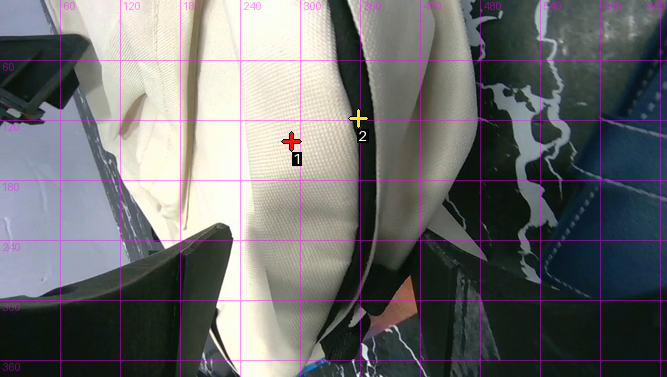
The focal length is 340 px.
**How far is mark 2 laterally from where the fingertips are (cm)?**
About 1.4cm right, I think.

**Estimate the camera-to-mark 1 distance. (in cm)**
Maybe 9.9cm.

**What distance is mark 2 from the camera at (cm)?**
Depth: 9.1cm.

